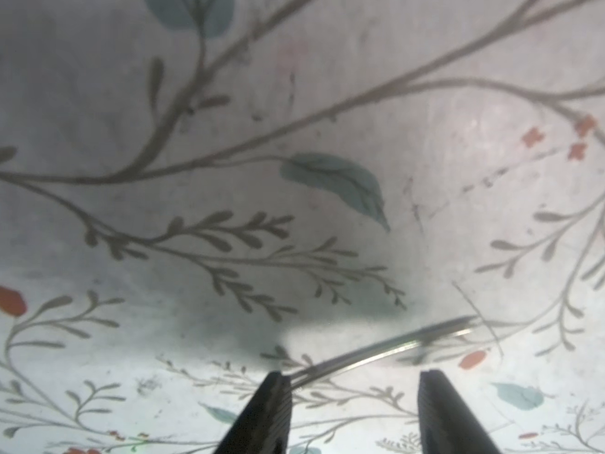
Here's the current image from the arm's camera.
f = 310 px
Looking through the camera, the spot at pixel [468, 230] is about 2.6 in away.
Looking through the camera, the spot at pixel [235, 305] is about 3.5 in away.
The straight-line distance between the spot at pixel [468, 230] and the spot at pixel [585, 377] is 3.3 in.
The spot at pixel [585, 377] is at a depth of 3.8 in.
